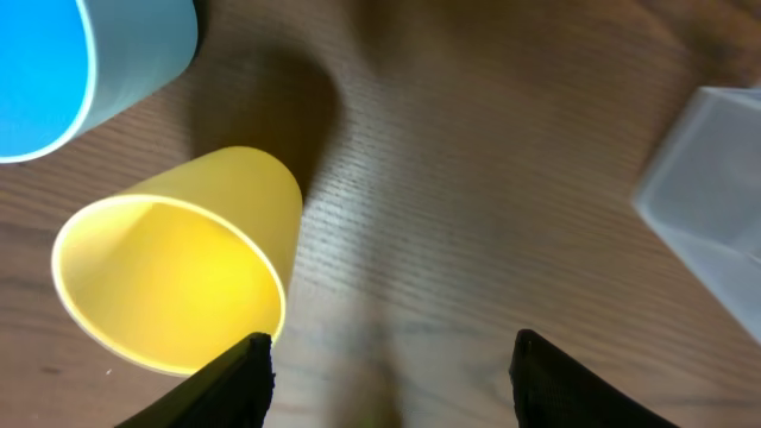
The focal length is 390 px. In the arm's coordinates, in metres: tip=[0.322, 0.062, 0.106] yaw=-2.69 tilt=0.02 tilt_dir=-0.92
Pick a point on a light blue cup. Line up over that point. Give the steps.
Light blue cup: pixel (93, 52)
Where the gripper would land: (383, 183)
Offset right in the image ≈ -0.072 m
Offset up in the image ≈ 0.066 m
Image right, in the arm's axes = (cos(yaw), sin(yaw)) = (cos(-2.69), sin(-2.69)) = (-0.900, -0.436)
Image up, in the arm's axes = (-sin(yaw), cos(yaw)) = (0.436, -0.900)
Move = offset right × image right + offset up × image up = -0.072 × (-0.900, -0.436) + 0.066 × (0.436, -0.900) = (0.094, -0.028) m
Target = tip + move = (0.322, 0.062) + (0.094, -0.028) = (0.416, 0.034) m
Length of the move = √(0.094² + (-0.028)²) = 0.098 m
Already lined up (within 0.02 m)? 0.098 ≥ 0.02, so no
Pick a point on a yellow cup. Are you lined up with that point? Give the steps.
Yellow cup: pixel (175, 253)
Where the gripper would land: (383, 183)
Offset right in the image ≈ -0.094 m
Offset up in the image ≈ -0.020 m
Image right, in the arm's axes = (cos(yaw), sin(yaw)) = (cos(-2.69), sin(-2.69)) = (-0.900, -0.436)
Image up, in the arm's axes = (-sin(yaw), cos(yaw)) = (0.436, -0.900)
Move = offset right × image right + offset up × image up = -0.094 × (-0.900, -0.436) + (-0.020) × (0.436, -0.900) = (0.076, 0.059) m
Target = tip + move = (0.322, 0.062) + (0.076, 0.059) = (0.398, 0.121) m
Length of the move = √(0.076² + 0.059²) = 0.096 m
Lined up (within 0.02 m)? 0.096 ≥ 0.02, so no
